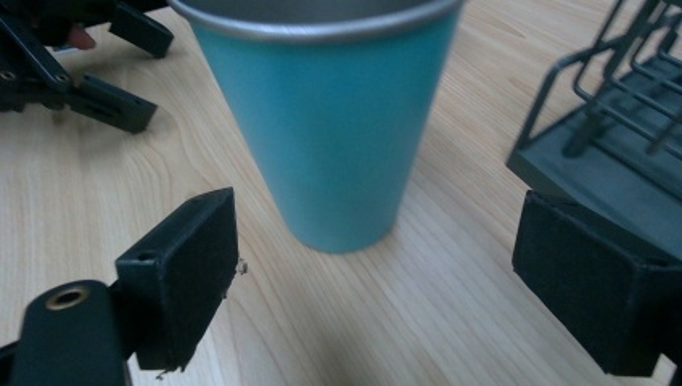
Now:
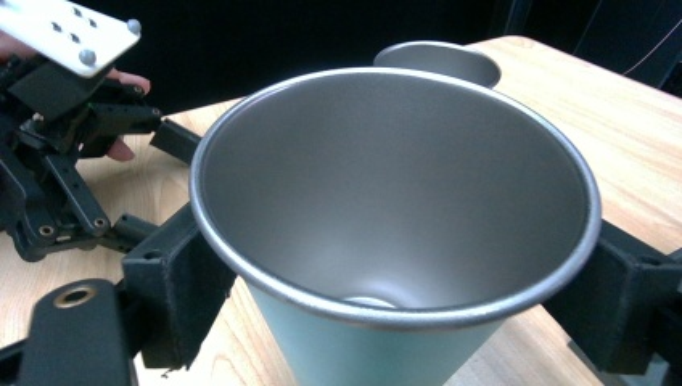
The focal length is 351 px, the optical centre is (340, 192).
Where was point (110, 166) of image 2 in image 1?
[73, 59]
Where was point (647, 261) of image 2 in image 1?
on the gripper
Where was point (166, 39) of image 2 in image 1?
out of view
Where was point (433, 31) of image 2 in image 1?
out of view
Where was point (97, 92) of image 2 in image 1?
out of view
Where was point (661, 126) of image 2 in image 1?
out of view
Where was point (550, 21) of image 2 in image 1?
out of view
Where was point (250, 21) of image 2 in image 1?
out of view
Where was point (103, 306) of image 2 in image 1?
on the gripper
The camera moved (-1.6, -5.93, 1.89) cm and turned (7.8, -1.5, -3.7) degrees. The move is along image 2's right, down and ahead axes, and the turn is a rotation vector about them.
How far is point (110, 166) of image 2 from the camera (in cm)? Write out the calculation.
Match in image 1: (73, 59)
Lens distortion: small
With the camera's turn undone = (73, 59) rotated by (-7.8, 1.5, 3.7) degrees = (105, 98)
Parallax in y = 98 - 166 = -68 px
Pixels from centre = 98 - 192 = -94 px
Depth = (focal length × move down - pixels from centre × move ahead) / parallax = (351 × (-5.93) - (-94) × 1.89) / (-68) = (-2081.43 - (-177.66)) / (-68) = -1903.77 / (-68) = 28.0 cm
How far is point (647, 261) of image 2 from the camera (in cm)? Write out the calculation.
Match in image 1: it moves with the camera, so can't triangulate
Estimated depth ≈ 6.0 cm
